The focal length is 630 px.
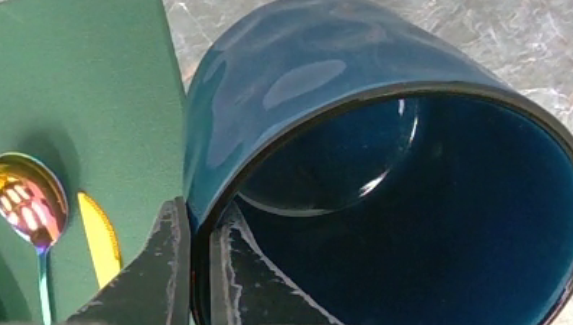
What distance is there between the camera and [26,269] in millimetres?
313

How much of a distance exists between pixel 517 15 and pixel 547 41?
1.6cm

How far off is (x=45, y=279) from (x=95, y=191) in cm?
5.6

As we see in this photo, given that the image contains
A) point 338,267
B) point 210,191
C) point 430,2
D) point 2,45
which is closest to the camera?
point 210,191

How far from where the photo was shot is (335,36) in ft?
0.479

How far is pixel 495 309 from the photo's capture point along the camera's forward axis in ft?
0.527

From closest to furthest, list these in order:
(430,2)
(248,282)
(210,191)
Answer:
(248,282)
(210,191)
(430,2)

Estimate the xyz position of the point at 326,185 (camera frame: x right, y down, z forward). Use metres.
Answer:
(0.012, 0.007, 0.207)

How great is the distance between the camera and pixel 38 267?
1.026 feet

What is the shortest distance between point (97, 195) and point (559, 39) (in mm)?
218

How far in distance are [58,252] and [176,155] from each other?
0.082 meters

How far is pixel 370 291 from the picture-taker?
0.592ft

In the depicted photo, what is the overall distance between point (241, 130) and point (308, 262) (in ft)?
0.249

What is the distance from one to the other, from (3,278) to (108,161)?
90 mm

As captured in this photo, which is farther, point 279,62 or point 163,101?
point 163,101

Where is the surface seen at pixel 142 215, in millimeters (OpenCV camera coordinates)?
(-71, 26, 301)

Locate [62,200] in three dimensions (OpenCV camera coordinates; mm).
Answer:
(-108, 18, 290)

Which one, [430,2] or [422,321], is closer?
[422,321]

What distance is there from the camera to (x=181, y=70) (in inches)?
11.33

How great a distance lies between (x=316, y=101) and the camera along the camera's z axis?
11.8 centimetres

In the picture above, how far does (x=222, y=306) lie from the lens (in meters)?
0.085

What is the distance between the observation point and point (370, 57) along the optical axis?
5.18 inches

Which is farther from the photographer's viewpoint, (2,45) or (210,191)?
(2,45)
